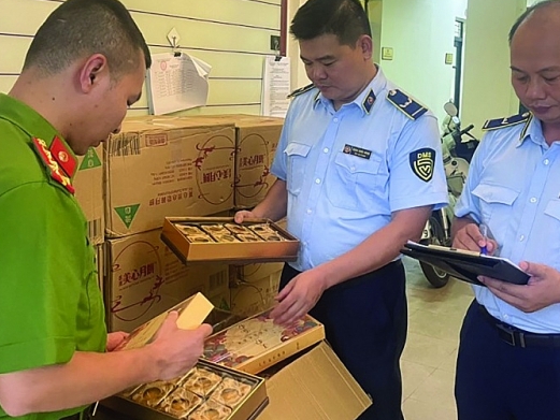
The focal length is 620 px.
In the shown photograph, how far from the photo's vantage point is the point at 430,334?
3555mm

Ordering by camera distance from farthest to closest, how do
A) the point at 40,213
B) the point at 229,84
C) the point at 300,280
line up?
the point at 229,84
the point at 300,280
the point at 40,213

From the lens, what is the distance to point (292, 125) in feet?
6.39

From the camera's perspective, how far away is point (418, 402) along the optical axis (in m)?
2.83

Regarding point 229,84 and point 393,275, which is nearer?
point 393,275

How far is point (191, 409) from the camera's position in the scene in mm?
1235

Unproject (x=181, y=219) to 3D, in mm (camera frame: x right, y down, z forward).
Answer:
(-267, 25, 1658)

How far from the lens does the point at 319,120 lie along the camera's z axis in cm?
185

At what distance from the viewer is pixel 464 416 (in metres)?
1.58

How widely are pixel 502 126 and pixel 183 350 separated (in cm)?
102

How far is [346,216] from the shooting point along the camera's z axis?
1.73 m

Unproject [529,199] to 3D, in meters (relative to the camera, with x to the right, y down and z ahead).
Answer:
(0.57, -0.03, 1.44)

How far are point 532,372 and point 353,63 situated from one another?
881 mm

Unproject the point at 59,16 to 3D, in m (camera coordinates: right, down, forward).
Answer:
(-0.37, -0.32, 1.00)

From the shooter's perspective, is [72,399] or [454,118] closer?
[72,399]

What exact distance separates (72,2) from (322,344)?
1.03m

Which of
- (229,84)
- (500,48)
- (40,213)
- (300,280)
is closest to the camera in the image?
(40,213)

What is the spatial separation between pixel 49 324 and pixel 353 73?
1124 mm

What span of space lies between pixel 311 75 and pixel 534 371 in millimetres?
937

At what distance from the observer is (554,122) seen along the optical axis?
1.43 meters

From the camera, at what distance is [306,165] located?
183 centimetres

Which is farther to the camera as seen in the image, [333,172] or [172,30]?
[172,30]

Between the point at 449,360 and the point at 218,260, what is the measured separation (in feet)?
6.81
